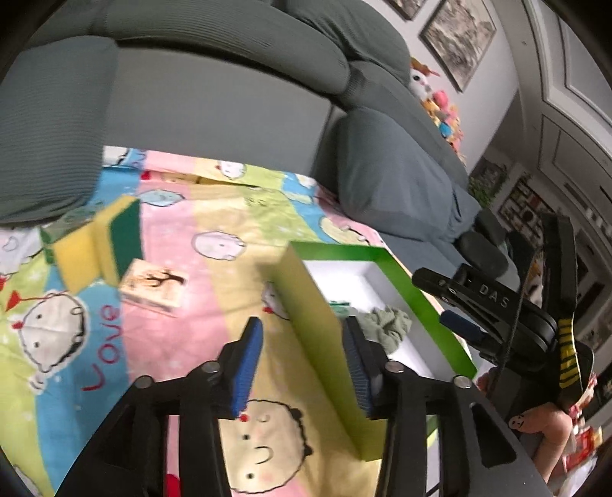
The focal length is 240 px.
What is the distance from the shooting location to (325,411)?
0.685 feet

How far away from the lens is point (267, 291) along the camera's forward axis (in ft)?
1.015

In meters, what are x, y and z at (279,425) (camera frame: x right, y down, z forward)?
(-0.023, 0.151, 0.180)

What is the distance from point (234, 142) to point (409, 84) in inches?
29.41

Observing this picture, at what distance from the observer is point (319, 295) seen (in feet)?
0.777

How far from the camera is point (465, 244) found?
1.208 meters

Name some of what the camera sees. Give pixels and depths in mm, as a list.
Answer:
- small printed block (152, 287): 211 mm
- green box (344, 254): 357 mm
- cartoon-print sheet (229, 214): 420 mm

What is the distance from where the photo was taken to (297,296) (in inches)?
10.67

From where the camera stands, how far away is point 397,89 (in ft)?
2.004

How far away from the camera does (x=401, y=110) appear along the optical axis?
0.660 m

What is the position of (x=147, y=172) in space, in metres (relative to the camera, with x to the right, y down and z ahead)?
(-0.349, -0.199, 0.418)

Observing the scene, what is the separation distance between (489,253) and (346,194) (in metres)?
1.171

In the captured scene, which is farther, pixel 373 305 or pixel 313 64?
pixel 313 64

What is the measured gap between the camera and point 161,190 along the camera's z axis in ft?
1.332

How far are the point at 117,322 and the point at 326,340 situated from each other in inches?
8.69

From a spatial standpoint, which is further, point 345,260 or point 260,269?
point 345,260

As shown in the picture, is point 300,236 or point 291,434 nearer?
point 291,434

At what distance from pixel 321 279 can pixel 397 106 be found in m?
0.690
